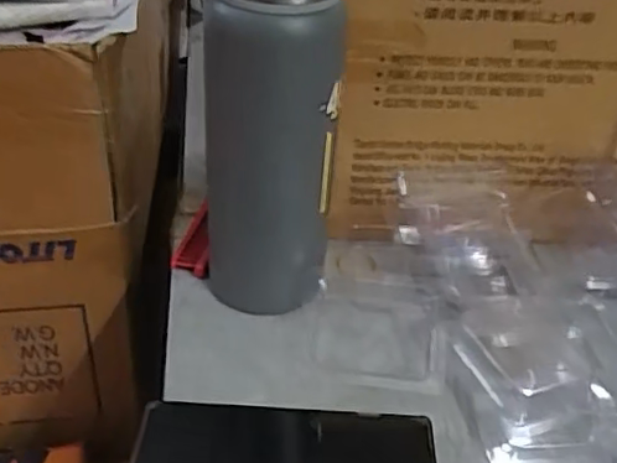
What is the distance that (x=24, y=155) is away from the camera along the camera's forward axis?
535mm

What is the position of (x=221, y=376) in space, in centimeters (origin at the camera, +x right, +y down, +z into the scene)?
(-5.6, 9.3, 46.1)

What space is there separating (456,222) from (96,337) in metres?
0.347

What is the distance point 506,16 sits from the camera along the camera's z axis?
462 millimetres

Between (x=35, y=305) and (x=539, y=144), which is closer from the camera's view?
(x=539, y=144)

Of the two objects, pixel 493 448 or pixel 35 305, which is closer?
pixel 493 448

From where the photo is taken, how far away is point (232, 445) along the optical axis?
1.327 ft

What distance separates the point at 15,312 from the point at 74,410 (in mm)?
139

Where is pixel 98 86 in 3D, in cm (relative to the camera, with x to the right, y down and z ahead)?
(-15.2, -10.6, 50.5)

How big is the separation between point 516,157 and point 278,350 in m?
0.229

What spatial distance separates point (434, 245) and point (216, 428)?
0.225m

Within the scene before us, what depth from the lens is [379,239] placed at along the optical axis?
55.8 centimetres

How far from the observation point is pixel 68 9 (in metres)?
0.528

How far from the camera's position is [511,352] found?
0.509 m

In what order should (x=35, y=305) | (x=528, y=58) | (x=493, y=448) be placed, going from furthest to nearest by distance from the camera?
(x=35, y=305), (x=528, y=58), (x=493, y=448)

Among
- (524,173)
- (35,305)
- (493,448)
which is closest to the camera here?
(493,448)

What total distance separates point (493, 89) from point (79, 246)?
353 mm

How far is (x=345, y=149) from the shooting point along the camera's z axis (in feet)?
1.713

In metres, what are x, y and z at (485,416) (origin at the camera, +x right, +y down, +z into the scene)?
(0.104, 0.109, 0.430)

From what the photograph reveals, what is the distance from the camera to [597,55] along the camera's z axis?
0.482 metres

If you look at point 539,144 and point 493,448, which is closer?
point 493,448

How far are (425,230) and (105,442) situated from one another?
41.4 cm

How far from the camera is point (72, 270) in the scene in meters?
0.605
